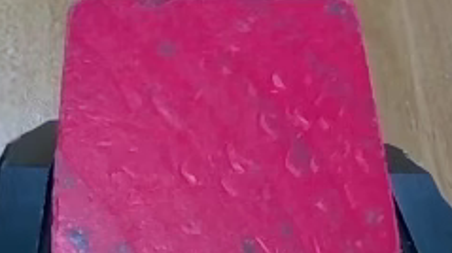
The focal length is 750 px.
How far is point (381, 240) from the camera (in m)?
0.089
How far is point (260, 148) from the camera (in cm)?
9.4
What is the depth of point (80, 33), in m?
0.102
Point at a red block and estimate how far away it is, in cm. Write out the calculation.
Location: (224, 206)
Endpoints: (56, 173), (387, 176)
Apparent size = √((387 - 56)² + (176 - 173)²) = 331 px
True size ≈ 4.1 cm
Distance = focal length · true size / apparent size = 750 · 4.1 / 331 = 9.3 cm
